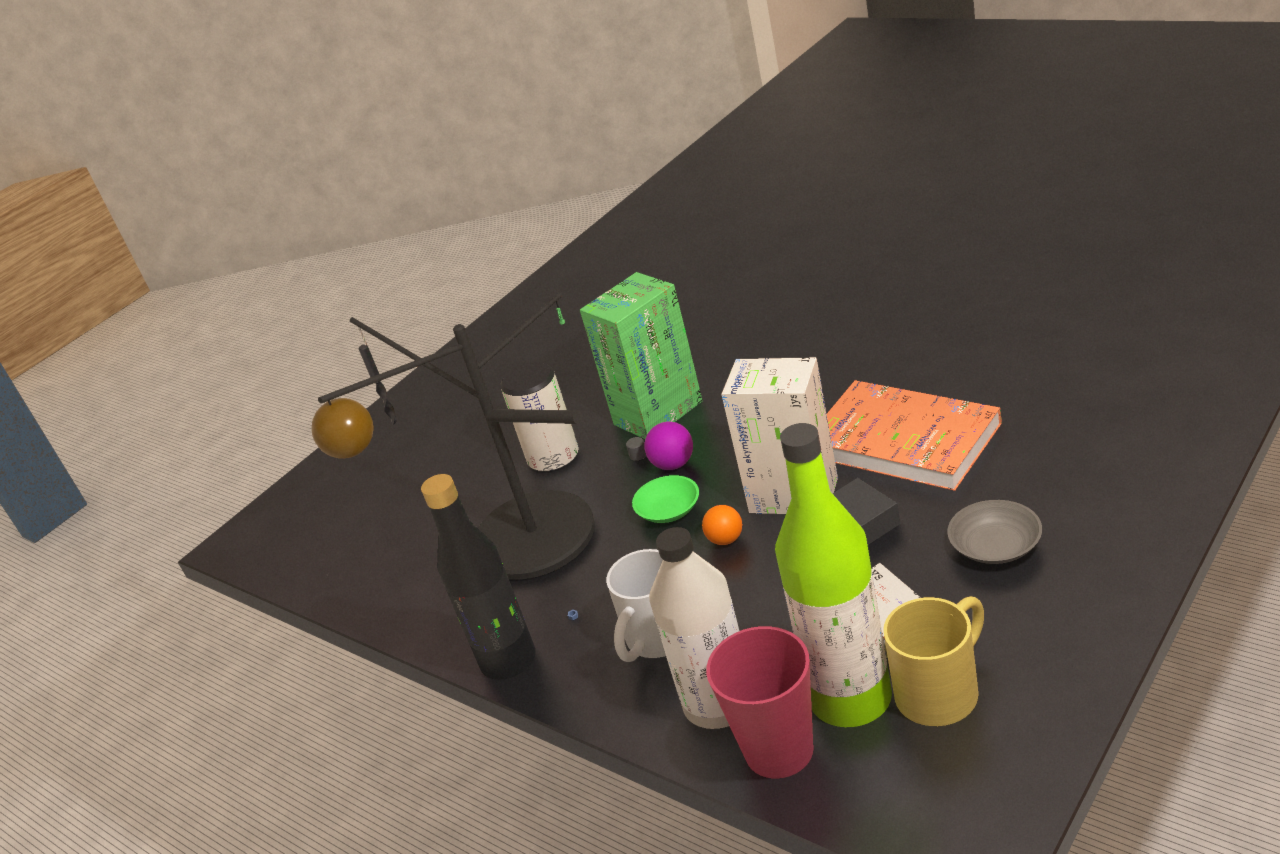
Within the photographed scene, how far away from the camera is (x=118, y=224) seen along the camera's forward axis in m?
3.943

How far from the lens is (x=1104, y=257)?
1.664m

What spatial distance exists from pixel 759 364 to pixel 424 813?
1141 millimetres

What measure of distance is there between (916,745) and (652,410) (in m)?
0.575

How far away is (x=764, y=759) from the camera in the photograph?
1.101 meters

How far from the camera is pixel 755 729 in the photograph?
1071 millimetres

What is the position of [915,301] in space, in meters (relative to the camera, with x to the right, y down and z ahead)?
(0.360, -0.164, 1.683)

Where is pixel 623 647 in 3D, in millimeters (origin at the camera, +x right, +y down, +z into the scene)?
(-16, 209, 1221)

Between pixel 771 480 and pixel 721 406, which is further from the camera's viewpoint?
pixel 721 406

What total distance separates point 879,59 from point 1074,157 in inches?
22.96

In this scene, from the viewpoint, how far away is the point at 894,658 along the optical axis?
3.616 ft

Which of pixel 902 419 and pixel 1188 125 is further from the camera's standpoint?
pixel 1188 125

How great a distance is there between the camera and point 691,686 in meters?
1.152

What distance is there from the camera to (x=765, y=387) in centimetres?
131.2

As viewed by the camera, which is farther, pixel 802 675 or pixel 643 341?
pixel 643 341

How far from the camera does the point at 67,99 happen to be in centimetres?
371.2

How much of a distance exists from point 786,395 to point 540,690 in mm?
383
